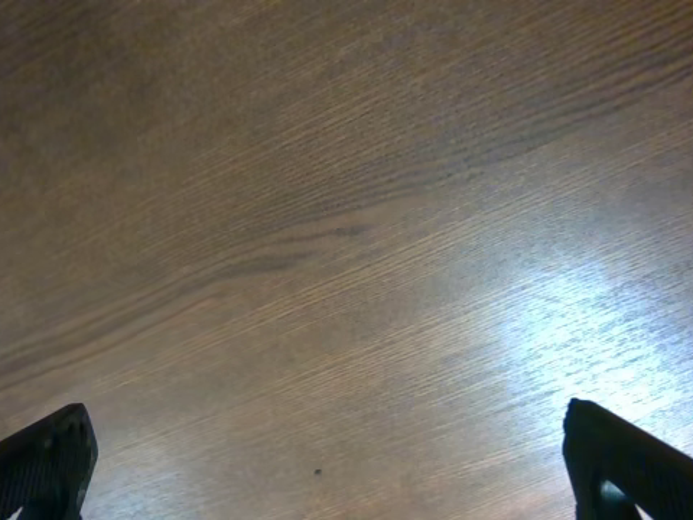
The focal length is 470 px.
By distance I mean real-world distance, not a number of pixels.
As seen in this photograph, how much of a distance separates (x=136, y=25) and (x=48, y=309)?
0.611 ft

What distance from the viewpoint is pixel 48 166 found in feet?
0.887

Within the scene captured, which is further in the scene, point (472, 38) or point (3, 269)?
point (3, 269)

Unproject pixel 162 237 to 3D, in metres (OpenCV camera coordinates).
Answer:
(-0.114, -0.014, 0.283)

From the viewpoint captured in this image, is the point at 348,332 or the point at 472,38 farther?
the point at 348,332

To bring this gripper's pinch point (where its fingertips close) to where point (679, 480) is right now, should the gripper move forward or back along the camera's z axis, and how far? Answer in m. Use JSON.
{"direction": "back", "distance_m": 0.029}

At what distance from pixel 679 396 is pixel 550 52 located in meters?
0.236

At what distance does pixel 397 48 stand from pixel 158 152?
149 millimetres

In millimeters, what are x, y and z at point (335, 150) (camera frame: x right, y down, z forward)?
(-7, -63, 272)

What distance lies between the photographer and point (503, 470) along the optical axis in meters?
0.332

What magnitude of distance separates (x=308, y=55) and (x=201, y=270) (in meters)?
0.143

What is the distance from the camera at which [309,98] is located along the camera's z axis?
264mm

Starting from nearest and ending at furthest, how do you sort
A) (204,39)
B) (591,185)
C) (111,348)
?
(204,39), (591,185), (111,348)

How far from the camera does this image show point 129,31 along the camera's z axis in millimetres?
252

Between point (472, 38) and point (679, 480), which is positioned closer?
point (679, 480)

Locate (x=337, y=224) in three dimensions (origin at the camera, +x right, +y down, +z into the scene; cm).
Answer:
(-0.6, -2.1, 28.4)

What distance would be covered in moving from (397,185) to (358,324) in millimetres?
91

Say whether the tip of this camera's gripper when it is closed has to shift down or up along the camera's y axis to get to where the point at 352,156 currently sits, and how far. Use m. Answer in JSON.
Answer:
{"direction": "up", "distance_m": 0.095}

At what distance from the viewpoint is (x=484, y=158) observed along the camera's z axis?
27.5 centimetres

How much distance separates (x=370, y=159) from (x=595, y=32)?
0.138 metres

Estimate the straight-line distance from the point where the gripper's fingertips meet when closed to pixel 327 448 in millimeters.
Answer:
249

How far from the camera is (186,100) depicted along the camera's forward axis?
0.862 feet

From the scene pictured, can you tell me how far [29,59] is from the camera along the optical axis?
0.834 ft

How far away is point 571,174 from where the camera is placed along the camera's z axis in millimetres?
279

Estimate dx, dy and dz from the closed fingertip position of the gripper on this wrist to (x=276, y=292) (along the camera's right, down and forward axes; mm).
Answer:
(-38, -14, 199)

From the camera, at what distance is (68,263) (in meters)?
0.286

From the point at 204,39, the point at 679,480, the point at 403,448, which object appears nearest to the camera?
the point at 679,480
